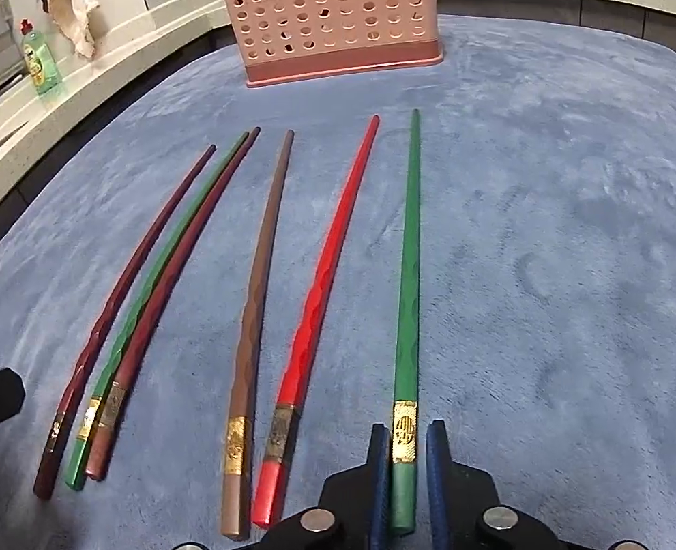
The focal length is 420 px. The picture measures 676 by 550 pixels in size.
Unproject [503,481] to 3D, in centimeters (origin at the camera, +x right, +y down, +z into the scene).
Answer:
(4.5, 5.8, 10.2)

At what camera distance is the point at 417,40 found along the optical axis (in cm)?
32.3

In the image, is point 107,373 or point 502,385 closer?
point 502,385

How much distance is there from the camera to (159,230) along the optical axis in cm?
22.9

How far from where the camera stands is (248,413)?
0.134m

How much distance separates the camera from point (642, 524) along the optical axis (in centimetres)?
8.0

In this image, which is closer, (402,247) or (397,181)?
(402,247)

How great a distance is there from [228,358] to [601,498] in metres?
0.136

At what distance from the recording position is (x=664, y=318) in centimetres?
12.2

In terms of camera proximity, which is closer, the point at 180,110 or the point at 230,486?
the point at 230,486

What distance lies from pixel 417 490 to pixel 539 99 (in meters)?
0.264

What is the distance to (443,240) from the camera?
17.4 cm

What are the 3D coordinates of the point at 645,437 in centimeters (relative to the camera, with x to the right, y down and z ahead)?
(9.3, 4.8, 9.7)

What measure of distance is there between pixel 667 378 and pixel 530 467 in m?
0.060

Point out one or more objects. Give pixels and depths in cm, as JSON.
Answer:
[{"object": "pink perforated holder", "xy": [333, 5], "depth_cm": 30.6}, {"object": "blue mat", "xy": [612, 284], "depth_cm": 13.8}, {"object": "bright red chopstick", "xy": [326, 284], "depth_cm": 16.7}]

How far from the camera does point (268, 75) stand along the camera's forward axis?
1.212 feet

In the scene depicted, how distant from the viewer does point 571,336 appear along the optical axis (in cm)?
12.8

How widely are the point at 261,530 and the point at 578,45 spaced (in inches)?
19.11
